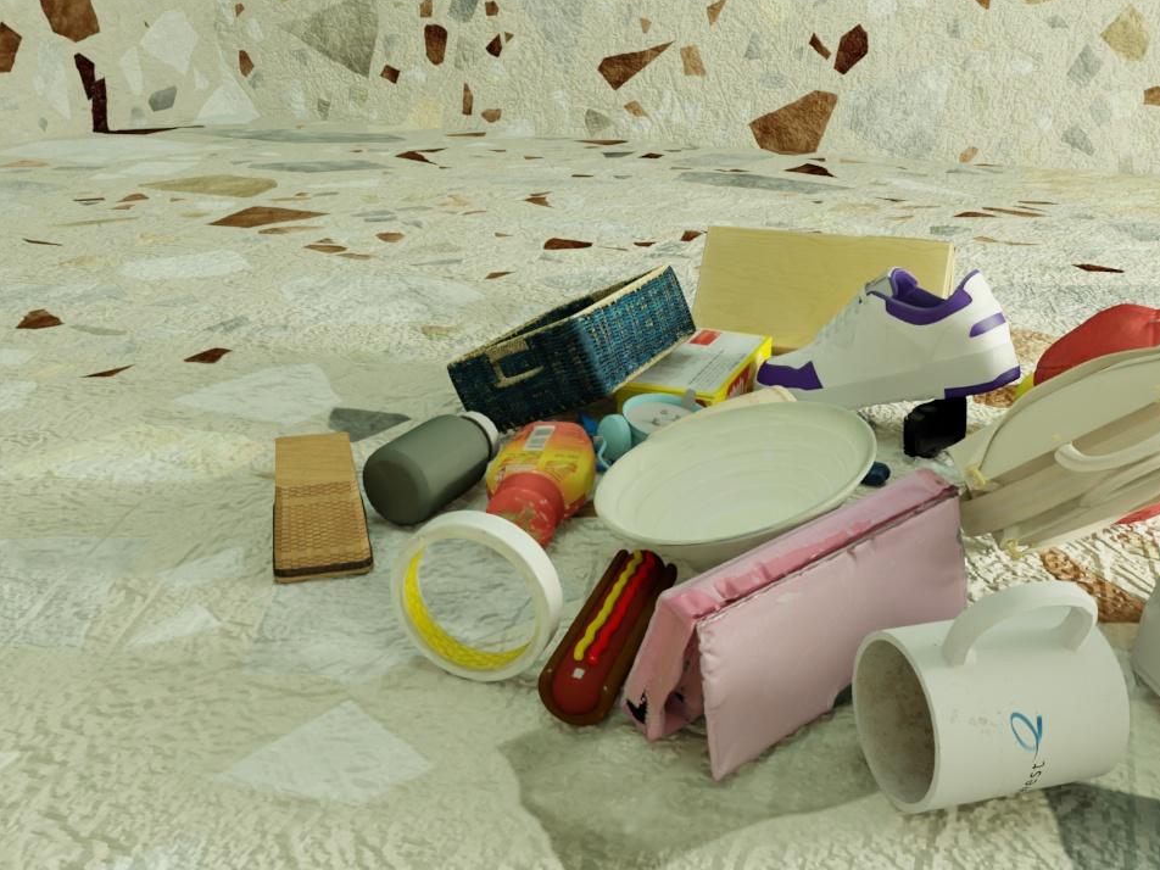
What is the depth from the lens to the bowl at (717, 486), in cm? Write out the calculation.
Edge pixels: (614, 534), (857, 415)
Physical span parallel to the image plane ≈ 16.9 cm
Apparent span = √((857 − 614)² + (534 − 415)²) = 271 px
Focal length ≈ 1120 px
Depth = focal length × physical span / apparent span = 1120 × 16.9 / 271 = 69.8 cm
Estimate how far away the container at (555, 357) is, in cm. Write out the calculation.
Edge pixels: (461, 402), (689, 307)
Physical span parallel to the image plane ≈ 21.4 cm
Apparent span = √((689 − 461)² + (402 − 307)²) = 247 px
Depth = focal length × physical span / apparent span = 1120 × 21.4 / 247 = 97.0 cm
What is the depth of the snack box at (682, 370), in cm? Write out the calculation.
Edge pixels: (616, 401), (770, 339)
Physical span parallel to the image plane ≈ 15.3 cm
Apparent span = √((770 − 616)² + (401 − 339)²) = 166 px
Depth = focal length × physical span / apparent span = 1120 × 15.3 / 166 = 103.2 cm
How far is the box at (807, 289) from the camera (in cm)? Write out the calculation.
Edge pixels: (698, 277), (951, 292)
Physical span parallel to the image plane ≈ 26.2 cm
Apparent span = √((951 − 698)² + (292 − 277)²) = 253 px
Depth = focal length × physical span / apparent span = 1120 × 26.2 / 253 = 116.0 cm
